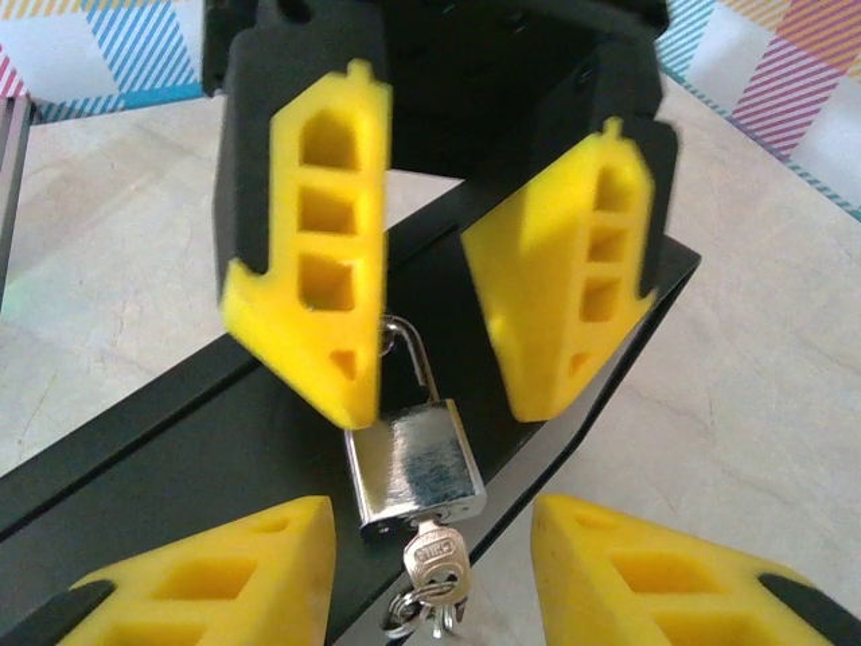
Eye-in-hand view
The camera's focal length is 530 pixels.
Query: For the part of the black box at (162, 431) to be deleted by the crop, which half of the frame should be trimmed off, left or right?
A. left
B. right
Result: A
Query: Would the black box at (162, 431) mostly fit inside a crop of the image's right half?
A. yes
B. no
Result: B
